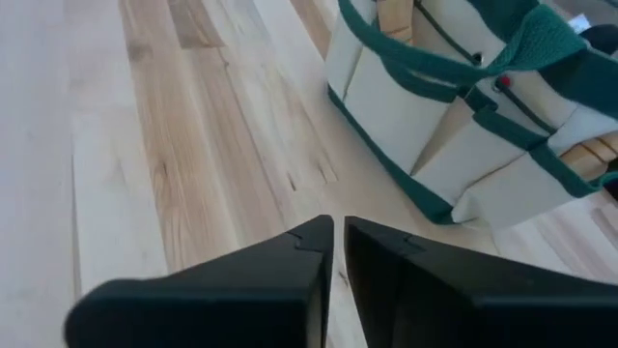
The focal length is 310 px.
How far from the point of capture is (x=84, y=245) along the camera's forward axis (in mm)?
184

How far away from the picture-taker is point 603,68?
0.132m

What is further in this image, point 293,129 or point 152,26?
point 152,26

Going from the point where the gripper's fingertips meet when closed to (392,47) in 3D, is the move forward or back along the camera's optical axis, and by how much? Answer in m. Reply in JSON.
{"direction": "forward", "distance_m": 0.076}

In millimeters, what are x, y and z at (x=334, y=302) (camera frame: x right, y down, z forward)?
(16, 81, 200)

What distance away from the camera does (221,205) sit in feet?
0.709

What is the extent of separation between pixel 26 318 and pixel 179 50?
223 mm

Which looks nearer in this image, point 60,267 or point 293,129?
point 60,267

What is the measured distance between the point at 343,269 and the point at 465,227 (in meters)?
0.112

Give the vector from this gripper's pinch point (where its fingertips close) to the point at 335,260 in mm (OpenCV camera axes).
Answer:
(7, 40, 107)

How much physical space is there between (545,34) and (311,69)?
0.205m

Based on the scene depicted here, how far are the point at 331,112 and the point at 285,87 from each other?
4.8 centimetres

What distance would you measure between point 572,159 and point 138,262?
24.8 centimetres

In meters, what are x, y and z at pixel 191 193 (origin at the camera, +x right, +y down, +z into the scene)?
(-0.081, 0.013, 0.215)

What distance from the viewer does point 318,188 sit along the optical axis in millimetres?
241

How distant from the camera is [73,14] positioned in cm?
27.6

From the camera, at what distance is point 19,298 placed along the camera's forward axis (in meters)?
0.165

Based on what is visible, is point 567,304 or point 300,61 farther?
point 300,61

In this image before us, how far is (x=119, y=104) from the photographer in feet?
0.784

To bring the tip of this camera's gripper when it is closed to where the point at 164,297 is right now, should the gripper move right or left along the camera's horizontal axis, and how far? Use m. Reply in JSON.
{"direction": "left", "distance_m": 0.028}

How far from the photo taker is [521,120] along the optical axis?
16.6 cm

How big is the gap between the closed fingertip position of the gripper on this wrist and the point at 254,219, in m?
0.118

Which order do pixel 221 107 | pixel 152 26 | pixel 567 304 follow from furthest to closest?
pixel 152 26
pixel 221 107
pixel 567 304

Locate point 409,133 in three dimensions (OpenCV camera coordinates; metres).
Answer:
(0.070, -0.029, 0.219)

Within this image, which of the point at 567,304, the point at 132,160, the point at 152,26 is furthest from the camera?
the point at 152,26

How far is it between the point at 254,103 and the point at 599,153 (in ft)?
0.751

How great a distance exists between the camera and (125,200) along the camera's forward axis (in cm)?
20.3
